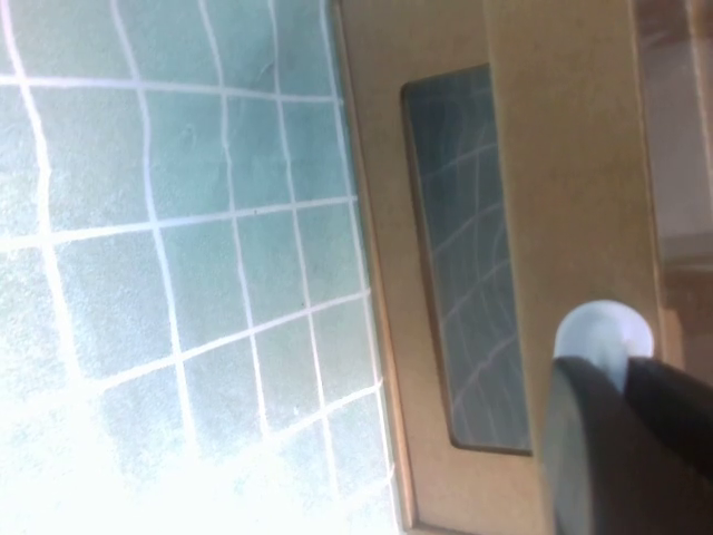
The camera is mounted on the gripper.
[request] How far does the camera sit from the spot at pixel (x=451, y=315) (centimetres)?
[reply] 32.7
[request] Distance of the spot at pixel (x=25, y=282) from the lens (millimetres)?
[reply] 200
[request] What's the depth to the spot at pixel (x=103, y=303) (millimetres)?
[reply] 221
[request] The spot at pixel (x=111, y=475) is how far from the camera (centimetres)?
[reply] 22.0
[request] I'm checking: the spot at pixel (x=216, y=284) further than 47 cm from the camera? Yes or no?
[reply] No
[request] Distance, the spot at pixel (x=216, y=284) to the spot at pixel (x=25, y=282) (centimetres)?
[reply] 7.6
